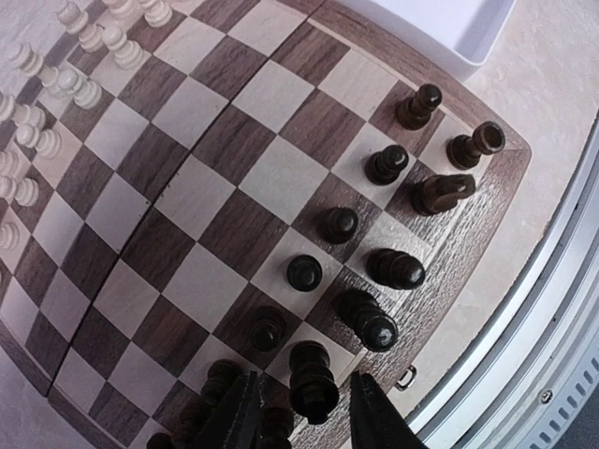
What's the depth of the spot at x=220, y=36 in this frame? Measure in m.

0.152 metres

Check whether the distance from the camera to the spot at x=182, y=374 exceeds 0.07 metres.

yes

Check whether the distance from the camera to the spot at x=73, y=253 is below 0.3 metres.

yes

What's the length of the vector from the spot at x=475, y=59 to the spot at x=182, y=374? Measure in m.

0.237 metres

